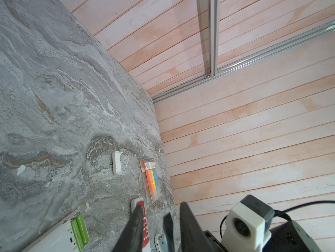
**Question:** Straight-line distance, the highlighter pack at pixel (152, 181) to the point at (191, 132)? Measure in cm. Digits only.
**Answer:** 40.6

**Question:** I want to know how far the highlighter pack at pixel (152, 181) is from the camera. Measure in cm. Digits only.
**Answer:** 47.9

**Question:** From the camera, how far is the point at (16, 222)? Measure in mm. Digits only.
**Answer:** 152

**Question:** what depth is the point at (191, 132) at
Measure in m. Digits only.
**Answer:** 0.810

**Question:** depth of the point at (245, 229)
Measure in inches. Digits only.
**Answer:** 6.3

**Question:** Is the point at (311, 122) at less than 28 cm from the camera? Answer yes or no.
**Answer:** No.

